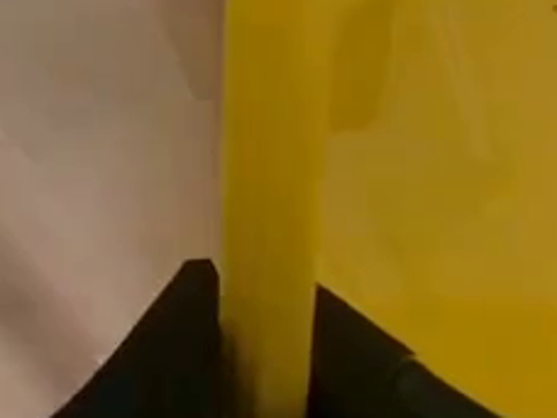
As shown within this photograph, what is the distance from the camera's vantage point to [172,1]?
0.423 ft

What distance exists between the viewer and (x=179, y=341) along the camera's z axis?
7.9 cm

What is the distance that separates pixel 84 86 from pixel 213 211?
0.034 meters

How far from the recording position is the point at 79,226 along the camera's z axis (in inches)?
5.62

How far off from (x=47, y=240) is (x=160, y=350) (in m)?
0.074

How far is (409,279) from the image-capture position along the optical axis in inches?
6.32

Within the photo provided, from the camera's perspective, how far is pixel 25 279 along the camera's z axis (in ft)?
0.475

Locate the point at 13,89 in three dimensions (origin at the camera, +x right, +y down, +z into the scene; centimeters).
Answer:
(-4.5, -2.0, 12.9)

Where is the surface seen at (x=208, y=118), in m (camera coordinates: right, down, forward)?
(-0.013, -0.016, 0.140)

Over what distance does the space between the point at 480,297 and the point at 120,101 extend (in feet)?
0.270

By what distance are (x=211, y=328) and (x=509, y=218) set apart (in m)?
0.091

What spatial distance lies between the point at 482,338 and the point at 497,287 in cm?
1.2

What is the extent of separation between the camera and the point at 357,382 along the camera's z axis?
0.240ft

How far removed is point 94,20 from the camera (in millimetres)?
127

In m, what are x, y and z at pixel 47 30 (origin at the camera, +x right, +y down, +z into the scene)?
(-0.038, -0.029, 0.126)

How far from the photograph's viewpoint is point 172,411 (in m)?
0.065

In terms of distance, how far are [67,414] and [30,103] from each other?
79 mm

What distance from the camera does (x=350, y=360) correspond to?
78 mm
